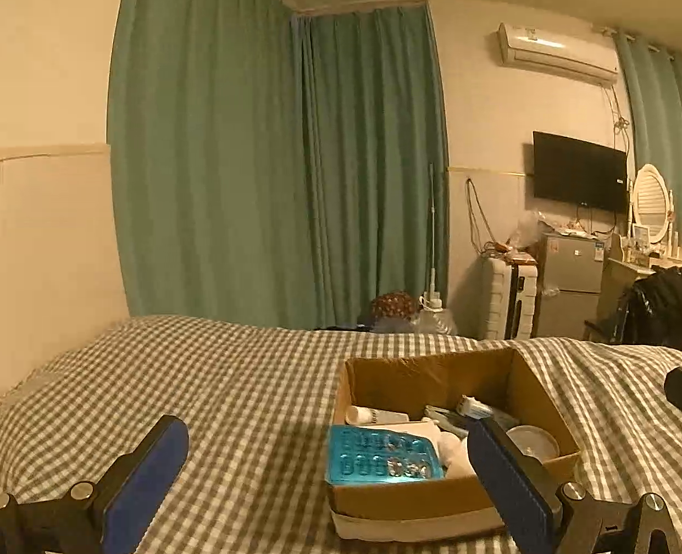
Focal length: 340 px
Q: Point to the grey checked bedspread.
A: (208, 387)
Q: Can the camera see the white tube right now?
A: Yep.
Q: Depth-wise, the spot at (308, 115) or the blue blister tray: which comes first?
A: The blue blister tray is nearer the lens.
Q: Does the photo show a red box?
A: Nope.
